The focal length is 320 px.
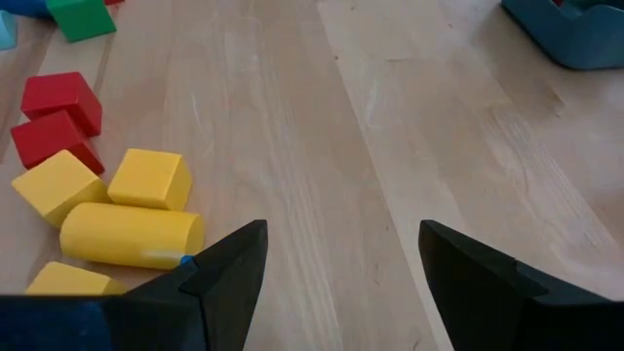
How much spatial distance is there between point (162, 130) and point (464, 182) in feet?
0.696

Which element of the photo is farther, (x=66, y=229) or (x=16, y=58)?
(x=16, y=58)

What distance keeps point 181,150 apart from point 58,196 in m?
0.073

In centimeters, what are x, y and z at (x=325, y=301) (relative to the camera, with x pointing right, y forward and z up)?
(0.5, 16.7, -6.6)

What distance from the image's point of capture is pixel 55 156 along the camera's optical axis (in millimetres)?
168

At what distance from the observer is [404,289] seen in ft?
0.570

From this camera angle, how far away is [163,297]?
5.7cm

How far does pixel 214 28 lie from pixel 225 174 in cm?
16.1

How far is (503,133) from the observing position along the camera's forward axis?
246 mm

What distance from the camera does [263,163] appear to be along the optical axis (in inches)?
8.35

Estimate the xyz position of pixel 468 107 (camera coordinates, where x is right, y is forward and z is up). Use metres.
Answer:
(0.125, 0.258, 0.056)

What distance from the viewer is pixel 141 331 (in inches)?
1.68

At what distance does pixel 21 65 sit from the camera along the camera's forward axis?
0.793 feet

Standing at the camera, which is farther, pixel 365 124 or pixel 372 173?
pixel 365 124

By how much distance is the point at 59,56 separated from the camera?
25.1 cm

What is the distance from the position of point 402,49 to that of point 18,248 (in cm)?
31.3

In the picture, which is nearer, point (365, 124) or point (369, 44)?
point (365, 124)

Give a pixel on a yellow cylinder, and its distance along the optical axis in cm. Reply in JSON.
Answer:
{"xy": [132, 234], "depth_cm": 15.3}
